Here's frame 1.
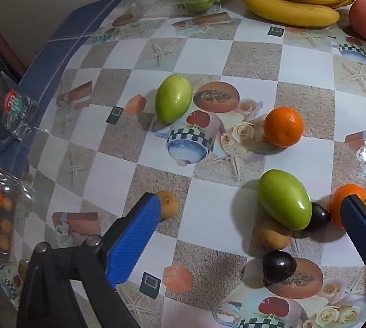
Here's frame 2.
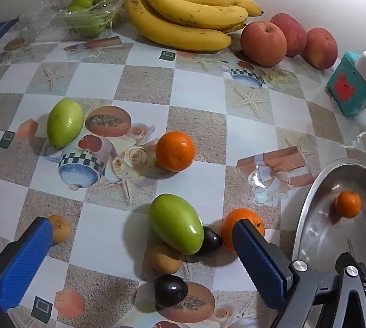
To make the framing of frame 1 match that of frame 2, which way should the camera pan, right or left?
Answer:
right
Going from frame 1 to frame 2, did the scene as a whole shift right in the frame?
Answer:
no
